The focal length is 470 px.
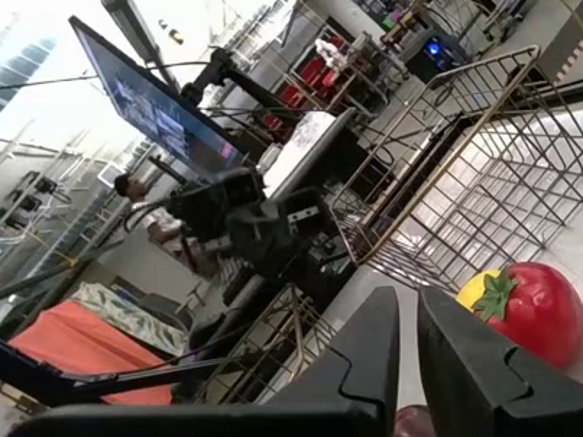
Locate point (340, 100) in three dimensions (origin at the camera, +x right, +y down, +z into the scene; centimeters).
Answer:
(42.9, -100.1, 398.6)

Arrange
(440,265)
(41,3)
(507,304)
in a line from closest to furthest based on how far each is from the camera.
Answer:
(507,304) → (440,265) → (41,3)

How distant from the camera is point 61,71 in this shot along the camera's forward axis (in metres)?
3.607

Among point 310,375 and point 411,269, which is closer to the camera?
point 310,375

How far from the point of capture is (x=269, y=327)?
82.8 cm

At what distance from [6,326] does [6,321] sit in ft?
0.106

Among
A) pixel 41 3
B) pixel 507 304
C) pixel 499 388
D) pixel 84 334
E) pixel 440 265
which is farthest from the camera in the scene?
pixel 41 3

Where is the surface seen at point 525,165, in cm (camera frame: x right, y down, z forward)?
(25.2, -5.7, 47.6)

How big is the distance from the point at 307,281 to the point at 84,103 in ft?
12.228

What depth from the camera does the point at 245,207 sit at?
60.0 cm

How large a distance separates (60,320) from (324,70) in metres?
2.735

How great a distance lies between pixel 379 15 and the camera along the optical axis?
3930 millimetres

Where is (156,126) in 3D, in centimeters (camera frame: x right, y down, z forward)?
(-29.1, -20.2, 108.6)

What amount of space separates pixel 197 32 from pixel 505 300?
4.103 meters

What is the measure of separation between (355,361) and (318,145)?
121.4 centimetres

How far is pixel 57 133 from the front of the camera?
3939 mm

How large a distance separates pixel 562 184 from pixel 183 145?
2.748 feet

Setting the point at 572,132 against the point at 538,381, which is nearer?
the point at 538,381

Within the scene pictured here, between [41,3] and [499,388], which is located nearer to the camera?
[499,388]

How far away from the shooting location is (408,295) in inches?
20.12

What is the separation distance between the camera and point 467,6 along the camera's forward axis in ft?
12.134

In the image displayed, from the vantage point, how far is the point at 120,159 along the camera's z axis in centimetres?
407.4

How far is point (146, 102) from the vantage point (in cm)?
101.5
